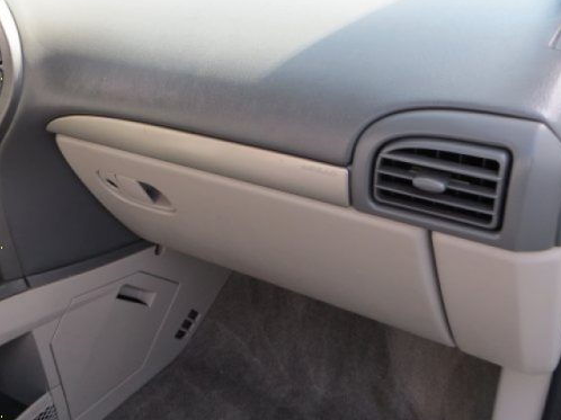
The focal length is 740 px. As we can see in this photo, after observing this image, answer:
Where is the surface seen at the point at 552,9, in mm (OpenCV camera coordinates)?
(331, -246, 934)

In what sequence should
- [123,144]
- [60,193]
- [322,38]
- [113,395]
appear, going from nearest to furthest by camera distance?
[322,38] → [123,144] → [60,193] → [113,395]

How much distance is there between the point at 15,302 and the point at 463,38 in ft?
3.33

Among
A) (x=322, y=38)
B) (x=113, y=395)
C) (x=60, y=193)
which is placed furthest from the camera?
(x=113, y=395)

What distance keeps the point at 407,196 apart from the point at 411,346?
3.09 feet

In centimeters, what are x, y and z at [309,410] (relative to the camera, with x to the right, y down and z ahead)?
(7, 51, 190)

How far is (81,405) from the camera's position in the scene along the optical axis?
5.75 ft

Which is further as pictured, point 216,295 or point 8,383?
point 216,295

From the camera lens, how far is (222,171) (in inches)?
44.2

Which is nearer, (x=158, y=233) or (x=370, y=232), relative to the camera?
(x=370, y=232)

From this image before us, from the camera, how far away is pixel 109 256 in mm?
1670

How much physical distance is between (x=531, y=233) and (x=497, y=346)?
0.30 m

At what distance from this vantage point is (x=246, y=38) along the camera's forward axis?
1066 mm

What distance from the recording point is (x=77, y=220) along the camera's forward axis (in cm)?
155

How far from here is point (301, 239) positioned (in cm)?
116

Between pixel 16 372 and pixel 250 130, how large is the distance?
0.92 meters

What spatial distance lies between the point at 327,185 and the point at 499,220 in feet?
0.75

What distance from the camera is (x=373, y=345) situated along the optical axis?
1.87 metres

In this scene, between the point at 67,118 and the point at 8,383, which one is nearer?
the point at 67,118

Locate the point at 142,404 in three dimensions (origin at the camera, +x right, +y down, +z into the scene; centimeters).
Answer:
(-36, 51, 192)

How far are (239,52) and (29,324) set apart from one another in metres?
0.80

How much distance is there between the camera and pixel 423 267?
3.42 ft

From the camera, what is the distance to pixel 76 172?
1.45 m
